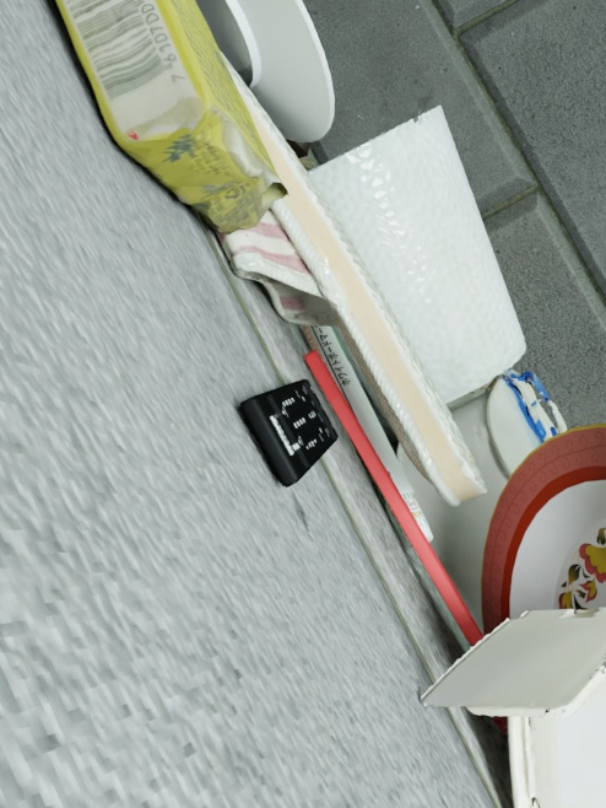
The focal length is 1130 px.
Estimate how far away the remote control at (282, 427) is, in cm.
41.7
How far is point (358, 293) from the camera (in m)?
0.51
